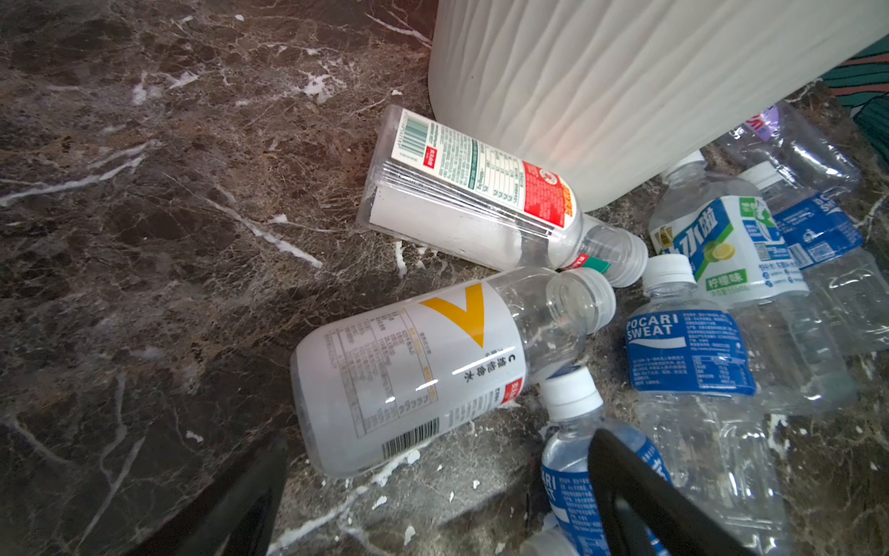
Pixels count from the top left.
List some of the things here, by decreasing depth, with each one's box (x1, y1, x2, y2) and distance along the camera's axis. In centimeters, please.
- clear plastic bottle: [649, 152, 857, 414]; 21.7 cm
- clear plastic bottle: [626, 254, 793, 555]; 18.6 cm
- clear plastic bottle: [540, 366, 670, 556]; 17.4 cm
- clear plastic bottle: [358, 105, 647, 285]; 16.7 cm
- white ribbed bin: [429, 0, 889, 210]; 15.9 cm
- clear plastic bottle: [291, 267, 616, 477]; 12.8 cm

